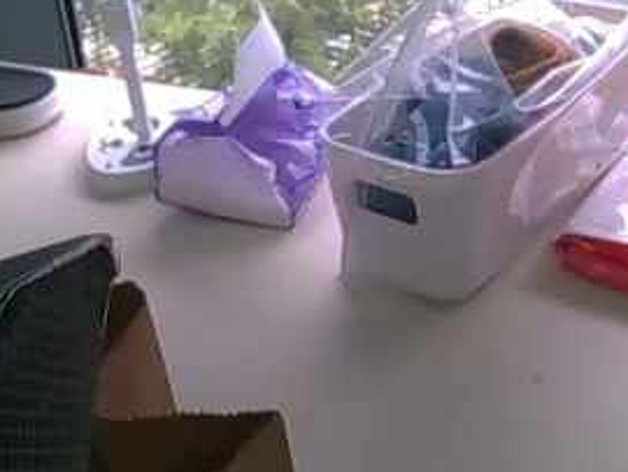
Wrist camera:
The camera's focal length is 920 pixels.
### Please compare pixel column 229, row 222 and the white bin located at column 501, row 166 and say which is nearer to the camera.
white bin located at column 501, row 166

